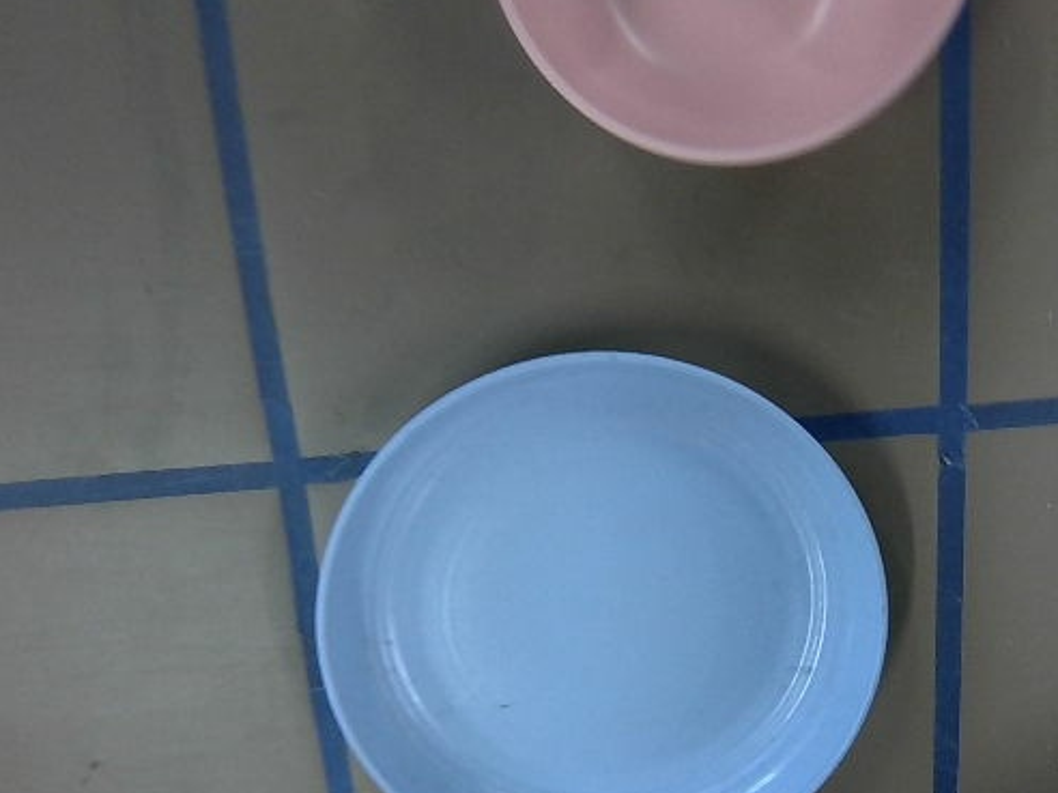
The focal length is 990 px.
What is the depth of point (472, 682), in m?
0.38
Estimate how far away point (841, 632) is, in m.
0.37
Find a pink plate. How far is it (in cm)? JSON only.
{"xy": [719, 74], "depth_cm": 31.3}
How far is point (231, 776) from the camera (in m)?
0.39
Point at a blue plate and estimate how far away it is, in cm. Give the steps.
Pixel: (601, 604)
Endpoints: (319, 616), (884, 616)
Apparent span = 884 − 319 = 565 px
Real span ≈ 20.2 cm
Depth = focal length × real span / apparent span = 990 × 20.2 / 565 = 35.4 cm
